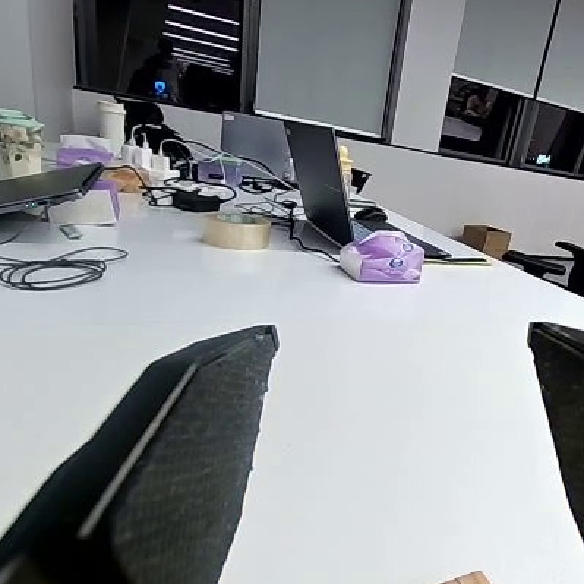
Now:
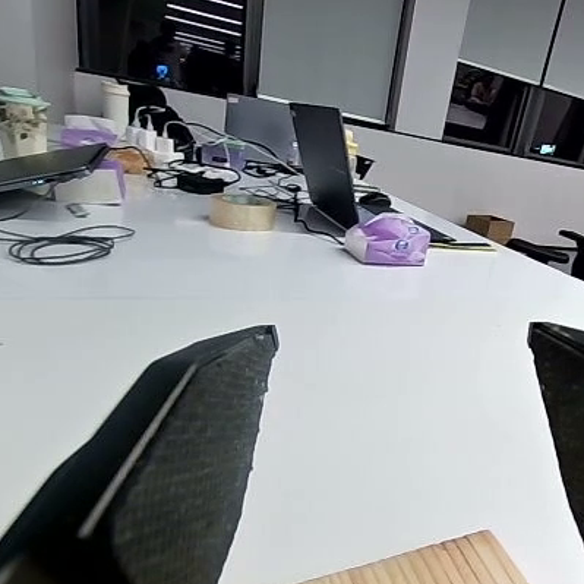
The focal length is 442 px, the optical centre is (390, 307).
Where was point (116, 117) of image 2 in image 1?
[112, 136]
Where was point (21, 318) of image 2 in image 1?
[9, 347]
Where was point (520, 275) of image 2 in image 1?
[515, 290]
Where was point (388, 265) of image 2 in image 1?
[383, 283]
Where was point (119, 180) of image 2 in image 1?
[113, 201]
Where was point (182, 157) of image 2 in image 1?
[178, 174]
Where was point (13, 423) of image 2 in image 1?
out of view
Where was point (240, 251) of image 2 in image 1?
[234, 270]
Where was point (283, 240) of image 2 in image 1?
[278, 259]
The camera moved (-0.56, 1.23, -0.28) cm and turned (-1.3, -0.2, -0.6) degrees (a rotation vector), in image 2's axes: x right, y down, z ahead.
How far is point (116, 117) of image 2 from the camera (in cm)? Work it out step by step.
Same point in image 1: (112, 136)
Lens distortion: small
With the camera's turn undone = (112, 136) rotated by (1.3, 0.2, 0.6) degrees = (113, 122)
Disparity in y = 122 − 117 = 5 px, too small to triangulate
Estimated depth ≈ 137.2 cm
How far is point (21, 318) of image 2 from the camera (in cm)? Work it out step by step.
Same point in image 1: (9, 347)
Lens distortion: small
With the camera's turn undone = (9, 347) rotated by (1.3, 0.2, 0.6) degrees = (12, 333)
Disparity in y = 333 − 318 = 15 px
Pixels from centre = 333 − 307 = 26 px
Depth = (focal length × move down − pixels from centre × move ahead) / disparity = (442 × 1.23 − 26 × (-0.28)) / 15 = (543.66 − (-7.28)) / 15 = 550.94 / 15 = 36.7 cm
